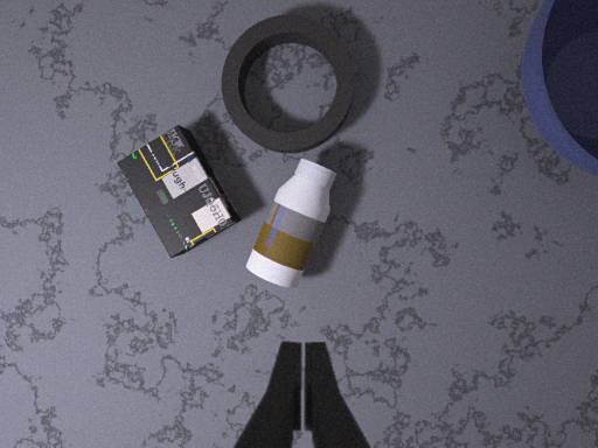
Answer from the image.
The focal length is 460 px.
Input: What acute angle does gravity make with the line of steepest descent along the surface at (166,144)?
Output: 90°
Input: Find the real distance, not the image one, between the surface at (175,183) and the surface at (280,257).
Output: 10.1 cm
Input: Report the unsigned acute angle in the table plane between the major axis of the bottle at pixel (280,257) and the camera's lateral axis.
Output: 67°
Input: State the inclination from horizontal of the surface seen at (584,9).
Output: 50°
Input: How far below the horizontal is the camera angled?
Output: 84°
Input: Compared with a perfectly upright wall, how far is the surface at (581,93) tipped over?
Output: 90°
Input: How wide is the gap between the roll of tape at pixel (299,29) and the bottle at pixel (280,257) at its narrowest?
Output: 0.7 cm
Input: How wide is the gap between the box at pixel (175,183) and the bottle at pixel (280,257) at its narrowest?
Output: 2.1 cm
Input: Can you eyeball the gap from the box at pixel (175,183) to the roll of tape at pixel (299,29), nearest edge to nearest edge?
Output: 3.7 cm
